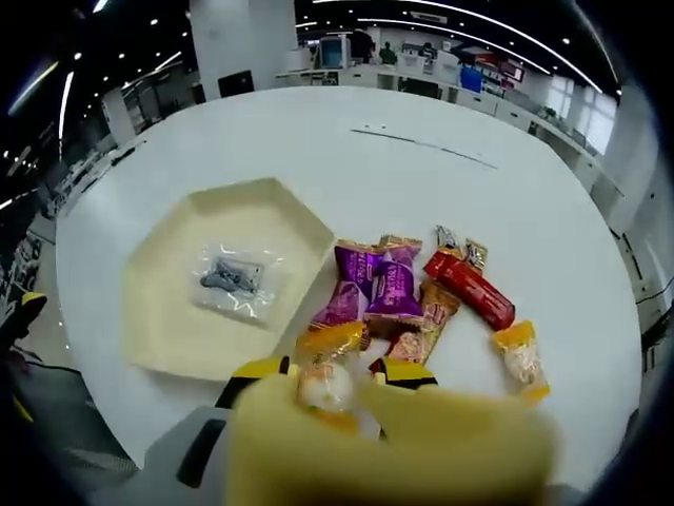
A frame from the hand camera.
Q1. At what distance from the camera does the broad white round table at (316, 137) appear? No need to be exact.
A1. Approx. 37cm

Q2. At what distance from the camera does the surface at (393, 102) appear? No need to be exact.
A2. Approx. 56cm

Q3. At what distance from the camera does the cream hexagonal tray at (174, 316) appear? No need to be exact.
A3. Approx. 16cm

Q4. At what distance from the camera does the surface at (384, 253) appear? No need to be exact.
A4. Approx. 17cm

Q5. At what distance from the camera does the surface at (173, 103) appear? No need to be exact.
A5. Approx. 344cm

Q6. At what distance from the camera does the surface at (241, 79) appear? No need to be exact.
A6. Approx. 177cm

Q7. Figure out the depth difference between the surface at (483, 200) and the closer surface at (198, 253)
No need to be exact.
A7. Approx. 4cm

